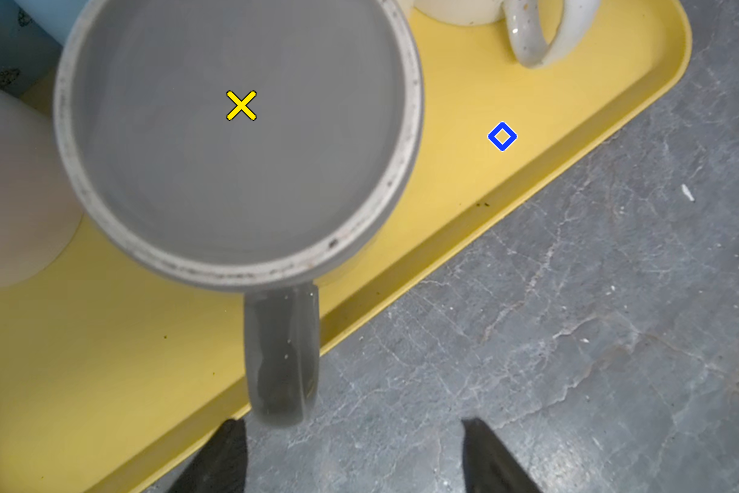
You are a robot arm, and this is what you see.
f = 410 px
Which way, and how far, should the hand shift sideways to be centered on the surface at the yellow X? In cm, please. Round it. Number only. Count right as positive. -2
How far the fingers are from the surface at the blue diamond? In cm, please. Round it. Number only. 16
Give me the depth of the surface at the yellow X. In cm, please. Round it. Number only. 8
